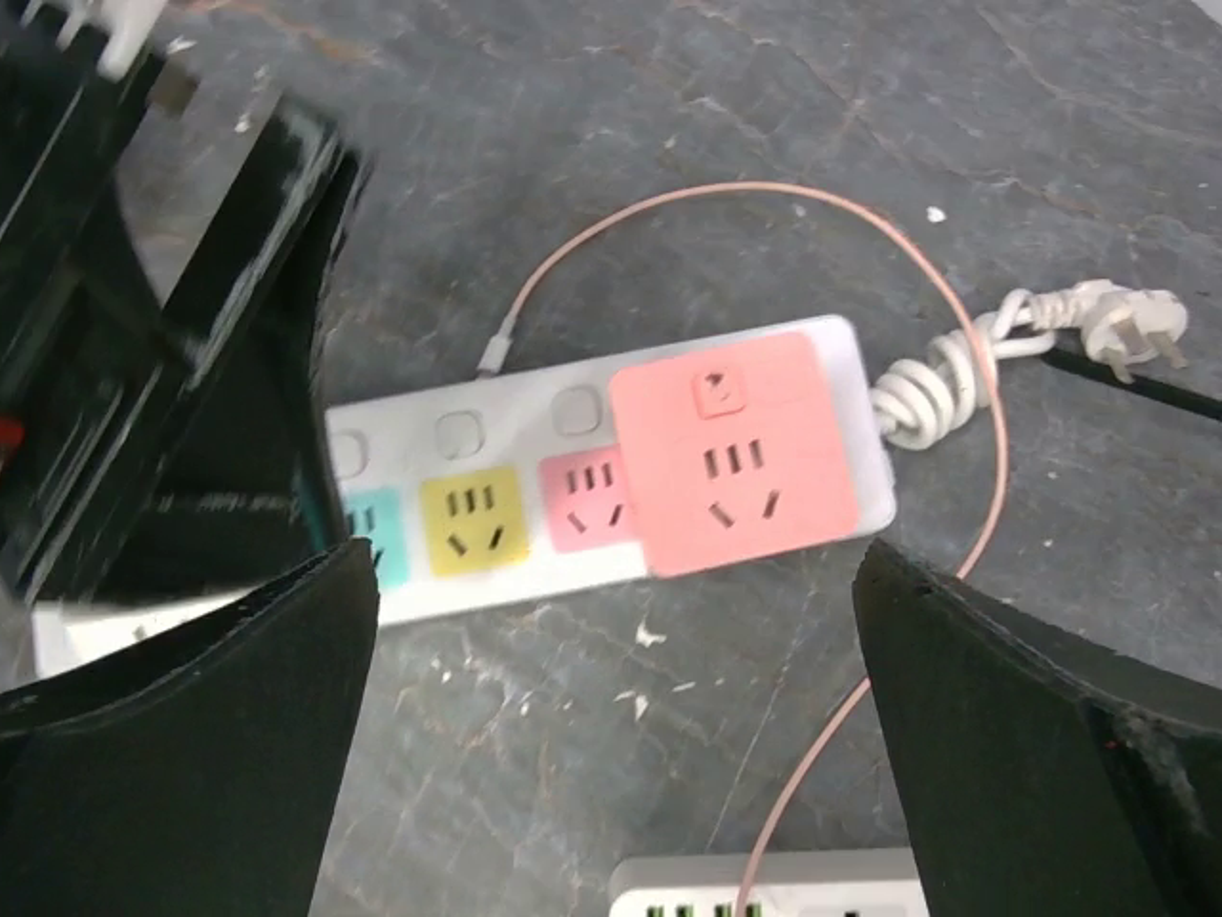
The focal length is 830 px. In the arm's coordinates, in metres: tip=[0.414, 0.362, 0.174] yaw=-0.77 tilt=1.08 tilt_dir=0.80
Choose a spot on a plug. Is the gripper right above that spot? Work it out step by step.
Plug: at (1137, 319)
Spot straight below the gripper: (617, 584)
Gap right in the picture ~ 0.185 m
Gap up in the picture ~ 0.092 m
Picture right, in the arm's axes = (cos(yaw), sin(yaw)) = (cos(-0.77), sin(-0.77)) = (0.718, -0.696)
Picture up, in the arm's axes = (-sin(yaw), cos(yaw)) = (0.696, 0.718)
Move = gap right * picture right + gap up * picture up = 0.185 * (0.718, -0.696) + 0.092 * (0.696, 0.718) = (0.197, -0.063) m
Goal = tip + move = (0.414, 0.362) + (0.197, -0.063) = (0.611, 0.299) m
Length of the move = sqrt(0.197**2 + (-0.063)**2) = 0.207 m
Lined up (within 0.02 m)? 0.207 >= 0.02, so no
